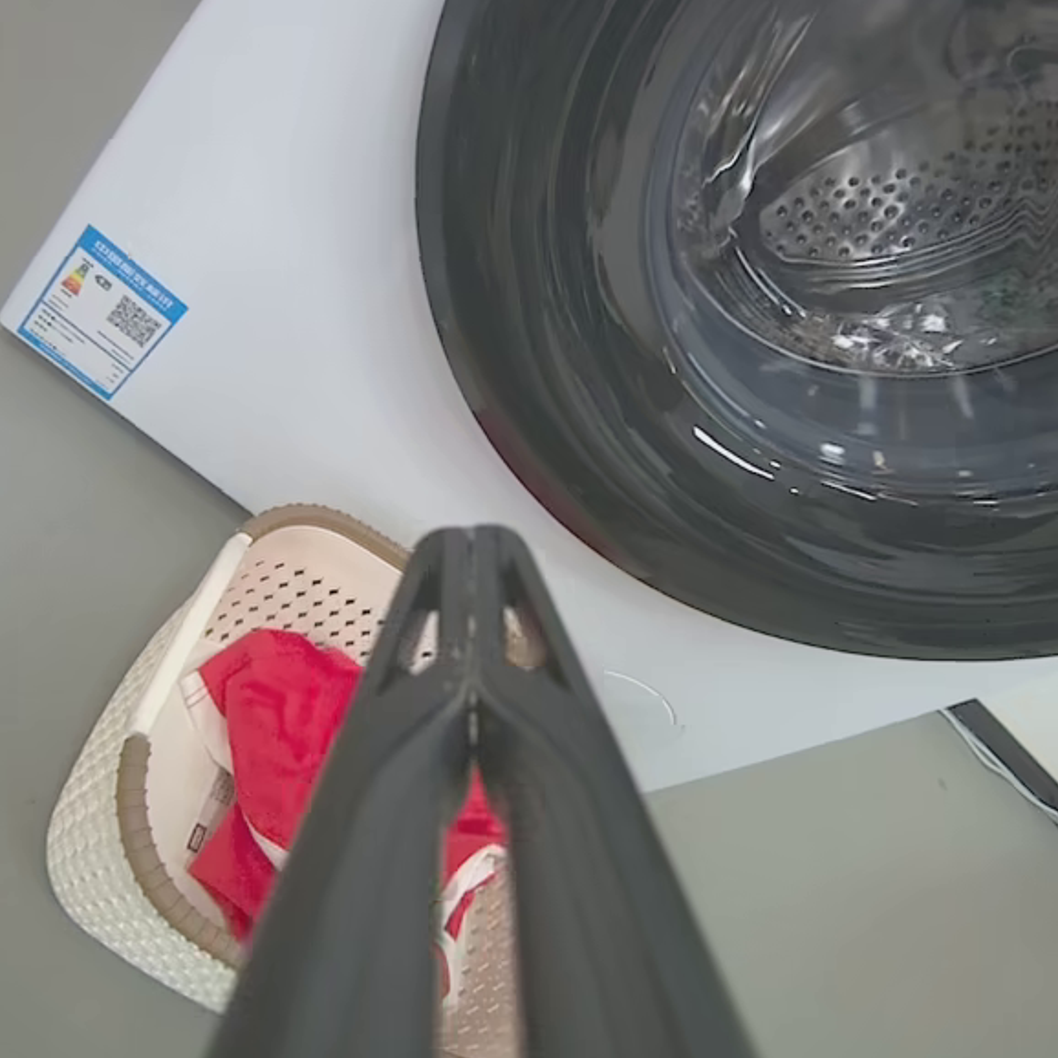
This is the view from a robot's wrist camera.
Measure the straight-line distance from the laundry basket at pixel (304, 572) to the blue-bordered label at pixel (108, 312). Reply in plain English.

It's about 20.7 centimeters.

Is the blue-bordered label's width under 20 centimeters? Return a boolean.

True

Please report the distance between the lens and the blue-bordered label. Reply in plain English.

56.7 centimeters or so.

